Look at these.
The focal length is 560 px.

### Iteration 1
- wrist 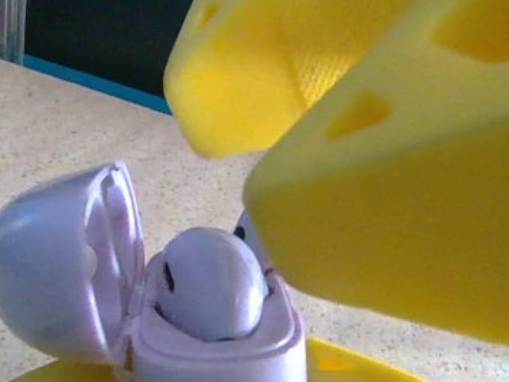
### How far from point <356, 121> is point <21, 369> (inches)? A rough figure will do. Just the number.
11

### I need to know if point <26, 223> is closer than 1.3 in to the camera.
no


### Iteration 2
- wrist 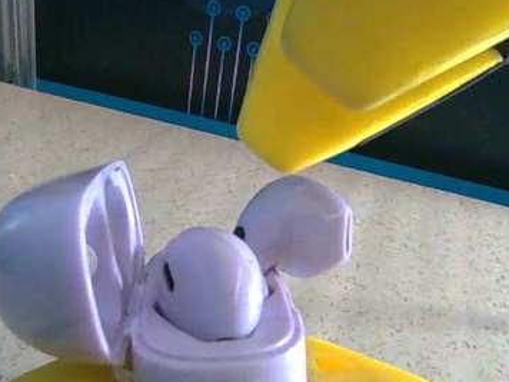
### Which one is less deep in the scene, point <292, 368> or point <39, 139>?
point <292, 368>

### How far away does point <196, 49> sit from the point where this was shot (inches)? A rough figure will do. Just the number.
26

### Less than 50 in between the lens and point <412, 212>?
yes

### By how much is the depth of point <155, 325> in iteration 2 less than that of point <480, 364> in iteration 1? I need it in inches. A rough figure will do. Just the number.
12

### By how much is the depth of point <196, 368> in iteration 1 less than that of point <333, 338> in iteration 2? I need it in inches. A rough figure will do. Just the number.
12

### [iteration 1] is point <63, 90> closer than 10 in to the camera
no

